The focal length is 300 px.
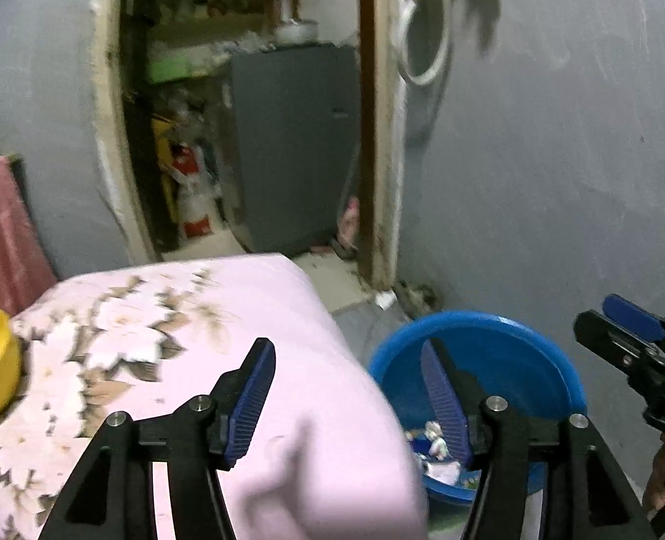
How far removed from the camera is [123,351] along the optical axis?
0.216 meters

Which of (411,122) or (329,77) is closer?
(411,122)

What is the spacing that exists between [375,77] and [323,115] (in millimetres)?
342

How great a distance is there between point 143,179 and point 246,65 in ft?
2.361

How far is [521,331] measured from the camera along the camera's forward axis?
346 millimetres

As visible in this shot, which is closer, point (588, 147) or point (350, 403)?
point (350, 403)

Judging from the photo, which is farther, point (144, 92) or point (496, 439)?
point (144, 92)

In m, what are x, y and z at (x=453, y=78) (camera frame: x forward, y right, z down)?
(0.632, 0.313, -0.506)

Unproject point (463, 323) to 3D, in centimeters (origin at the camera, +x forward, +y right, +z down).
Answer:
(37.8, 17.6, 7.2)

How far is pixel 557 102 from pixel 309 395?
679mm

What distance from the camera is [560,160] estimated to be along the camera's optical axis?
1.538 ft

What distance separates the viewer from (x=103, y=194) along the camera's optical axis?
19.38 inches

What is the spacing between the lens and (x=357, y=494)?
0.138 meters

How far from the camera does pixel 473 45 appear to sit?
53.0cm

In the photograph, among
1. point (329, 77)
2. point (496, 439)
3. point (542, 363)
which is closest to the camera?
point (496, 439)

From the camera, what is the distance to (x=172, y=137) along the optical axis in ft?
4.148

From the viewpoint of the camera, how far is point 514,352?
35.6 cm

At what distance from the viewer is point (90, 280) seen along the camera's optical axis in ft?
0.946

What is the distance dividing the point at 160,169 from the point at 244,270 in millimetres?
1294

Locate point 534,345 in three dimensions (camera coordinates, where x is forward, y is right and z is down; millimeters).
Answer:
(331, 269, 103)

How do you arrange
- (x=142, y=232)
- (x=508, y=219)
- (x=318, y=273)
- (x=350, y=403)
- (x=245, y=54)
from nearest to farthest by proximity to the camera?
(x=350, y=403), (x=142, y=232), (x=508, y=219), (x=245, y=54), (x=318, y=273)

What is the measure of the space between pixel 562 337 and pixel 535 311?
0.339ft

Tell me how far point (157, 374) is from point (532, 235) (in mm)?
746
